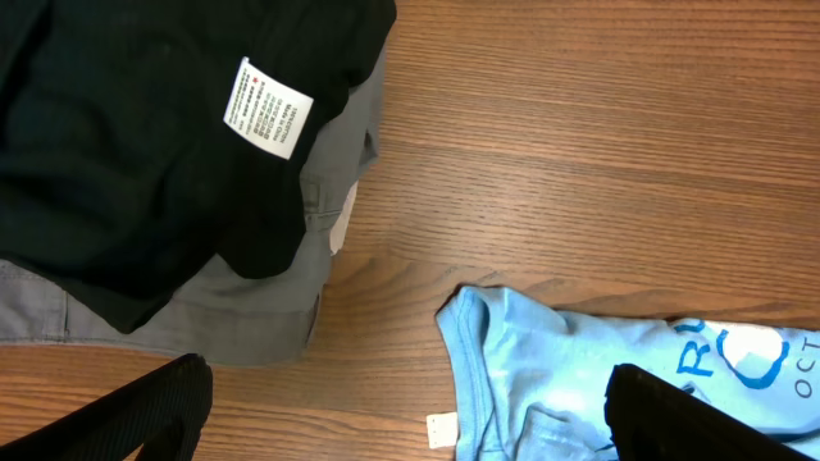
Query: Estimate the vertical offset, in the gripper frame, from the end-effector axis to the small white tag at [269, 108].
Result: 4.6cm up
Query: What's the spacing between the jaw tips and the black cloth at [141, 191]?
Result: About 14.3cm
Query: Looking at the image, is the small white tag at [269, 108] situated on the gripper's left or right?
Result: Left
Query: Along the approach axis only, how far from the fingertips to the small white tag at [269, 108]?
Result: About 8.7cm
